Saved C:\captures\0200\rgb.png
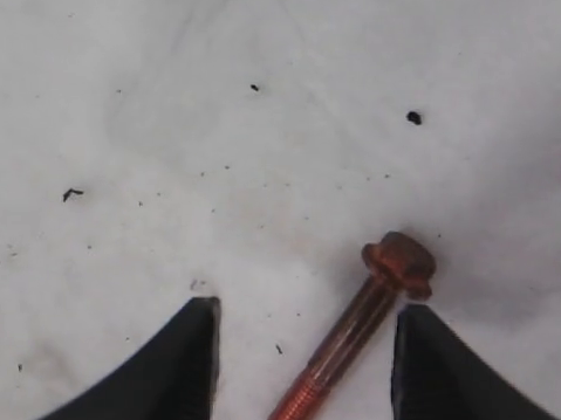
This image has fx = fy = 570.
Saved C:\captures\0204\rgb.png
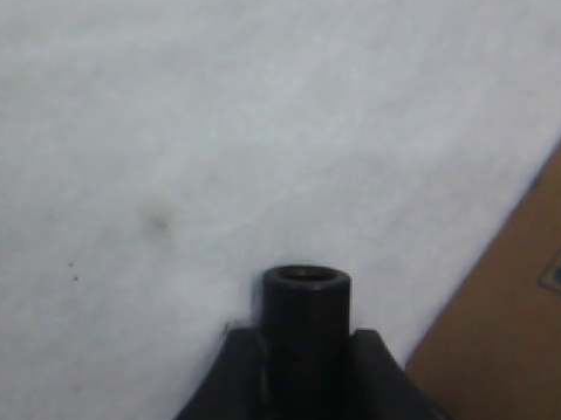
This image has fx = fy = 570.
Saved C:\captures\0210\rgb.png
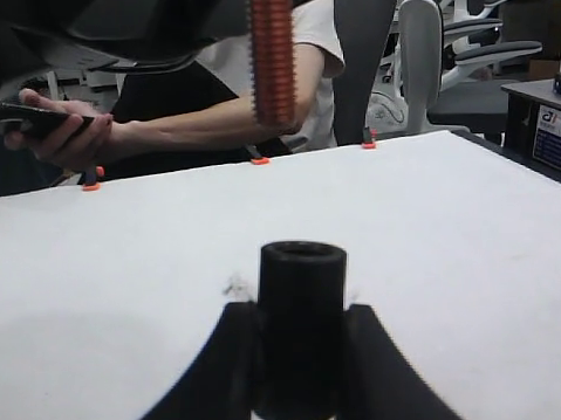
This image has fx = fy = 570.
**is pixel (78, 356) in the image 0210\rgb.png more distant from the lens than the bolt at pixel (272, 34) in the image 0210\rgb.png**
yes

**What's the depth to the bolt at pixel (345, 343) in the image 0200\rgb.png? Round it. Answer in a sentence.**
The camera depth at the bolt at pixel (345, 343) in the image 0200\rgb.png is 16 cm.

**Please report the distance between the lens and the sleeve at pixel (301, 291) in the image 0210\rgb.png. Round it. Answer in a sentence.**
The sleeve at pixel (301, 291) in the image 0210\rgb.png has a depth from the camera of 10 cm.

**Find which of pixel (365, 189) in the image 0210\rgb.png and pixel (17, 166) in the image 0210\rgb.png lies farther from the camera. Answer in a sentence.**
Of pixel (365, 189) in the image 0210\rgb.png and pixel (17, 166) in the image 0210\rgb.png, the one farther from the camera is pixel (17, 166) in the image 0210\rgb.png.

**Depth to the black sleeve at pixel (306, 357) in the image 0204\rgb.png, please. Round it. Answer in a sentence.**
From the lens, the black sleeve at pixel (306, 357) in the image 0204\rgb.png is about 11 cm away.

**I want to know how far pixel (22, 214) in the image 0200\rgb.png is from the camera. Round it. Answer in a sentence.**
Pixel (22, 214) in the image 0200\rgb.png appears at a camera distance of 20 cm.

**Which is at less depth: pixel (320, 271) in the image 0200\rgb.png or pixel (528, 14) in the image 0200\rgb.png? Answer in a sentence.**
Looking at pixel (320, 271) in the image 0200\rgb.png and pixel (528, 14) in the image 0200\rgb.png, the camera sits closer to pixel (528, 14) in the image 0200\rgb.png.

